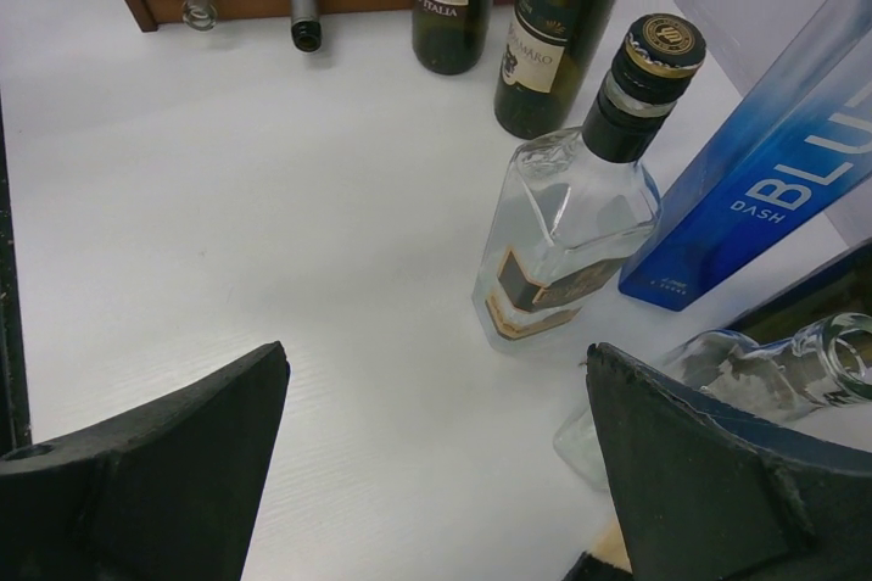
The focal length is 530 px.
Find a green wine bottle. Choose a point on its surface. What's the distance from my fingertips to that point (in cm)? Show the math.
Where the fingertips would meet: pixel (435, 353), depth ≈ 15.0 cm
Green wine bottle: pixel (555, 29), depth ≈ 39.0 cm
Ahead = object depth - fingertip depth = 39.0 - 15.0 = 24.0 cm
Right of the fingertips ≈ 8.7 cm
Down from the fingertips ≈ -21.3 cm
Total distance = sqrt(ahead^2 + right^2 + down^2) = sqrt(24.0^2 + 8.7^2 + (-21.3)^2) = 33.2 cm
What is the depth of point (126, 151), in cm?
47.3
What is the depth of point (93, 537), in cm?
6.6
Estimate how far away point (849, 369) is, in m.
0.171
